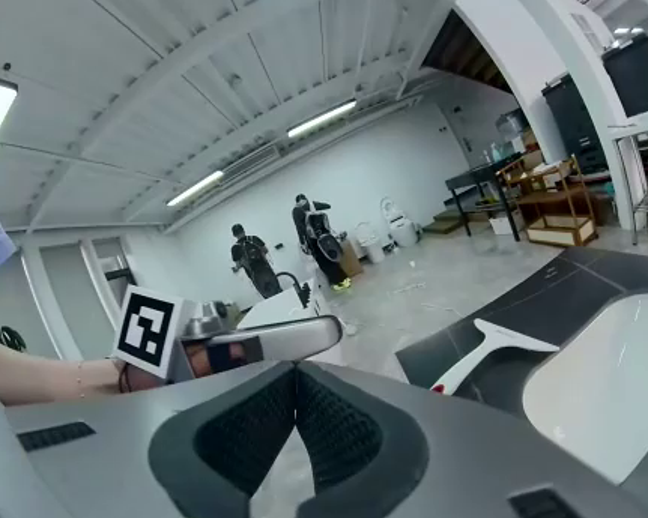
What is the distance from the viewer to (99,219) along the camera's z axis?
2.67 metres

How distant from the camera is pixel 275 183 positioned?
4374mm

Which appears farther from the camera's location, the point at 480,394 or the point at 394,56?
the point at 394,56

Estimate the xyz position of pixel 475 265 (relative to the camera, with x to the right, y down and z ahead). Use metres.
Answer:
(1.580, 0.070, 2.175)

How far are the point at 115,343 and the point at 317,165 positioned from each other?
4616 mm

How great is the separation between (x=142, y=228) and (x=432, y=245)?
5400 millimetres

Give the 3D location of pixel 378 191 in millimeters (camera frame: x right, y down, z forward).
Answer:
(1094, -1342, 4414)

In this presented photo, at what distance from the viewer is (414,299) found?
218.5 cm

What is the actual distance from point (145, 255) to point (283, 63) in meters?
4.10

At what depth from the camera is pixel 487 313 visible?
39.1 cm

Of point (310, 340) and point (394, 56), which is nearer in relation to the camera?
point (310, 340)

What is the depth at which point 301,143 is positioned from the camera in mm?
4172

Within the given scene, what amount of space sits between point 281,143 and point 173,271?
137.45 inches

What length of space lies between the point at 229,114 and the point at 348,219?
283.8 centimetres

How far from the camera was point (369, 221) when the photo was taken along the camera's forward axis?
177.07 inches

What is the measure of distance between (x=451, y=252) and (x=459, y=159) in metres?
2.81

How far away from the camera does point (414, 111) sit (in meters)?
4.17

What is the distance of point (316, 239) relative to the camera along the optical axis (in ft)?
10.35

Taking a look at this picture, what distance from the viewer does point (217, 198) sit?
4240mm

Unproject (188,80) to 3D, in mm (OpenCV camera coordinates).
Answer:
(-1270, -1745, 1608)

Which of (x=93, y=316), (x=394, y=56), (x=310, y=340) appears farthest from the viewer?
(x=394, y=56)

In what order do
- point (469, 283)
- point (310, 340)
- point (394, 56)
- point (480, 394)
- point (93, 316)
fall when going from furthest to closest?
point (394, 56), point (93, 316), point (469, 283), point (480, 394), point (310, 340)

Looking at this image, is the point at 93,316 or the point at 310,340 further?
the point at 93,316
